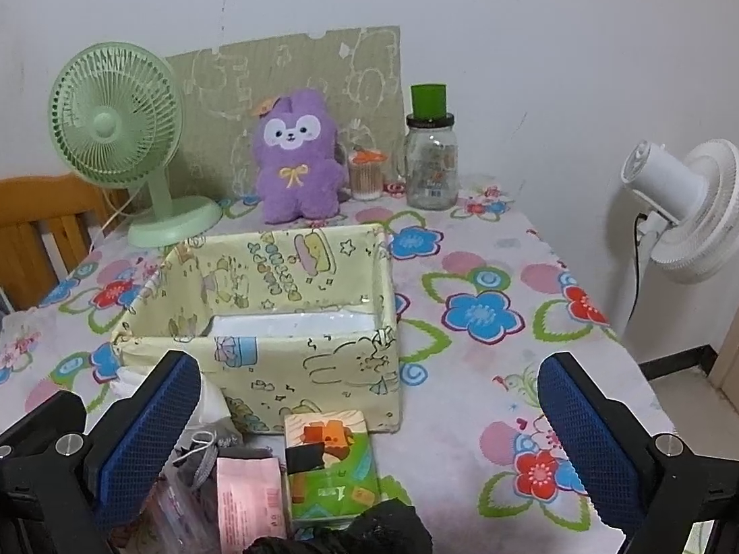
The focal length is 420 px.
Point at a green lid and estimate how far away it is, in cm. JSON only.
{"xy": [429, 97], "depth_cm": 55.8}
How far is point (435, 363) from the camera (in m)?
0.339
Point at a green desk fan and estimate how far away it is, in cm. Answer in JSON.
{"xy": [114, 103], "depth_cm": 45.5}
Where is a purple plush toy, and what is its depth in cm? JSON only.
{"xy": [298, 182], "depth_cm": 60.5}
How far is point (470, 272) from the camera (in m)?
0.462
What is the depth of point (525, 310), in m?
0.390
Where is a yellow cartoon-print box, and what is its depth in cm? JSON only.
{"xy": [283, 316], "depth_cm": 39.3}
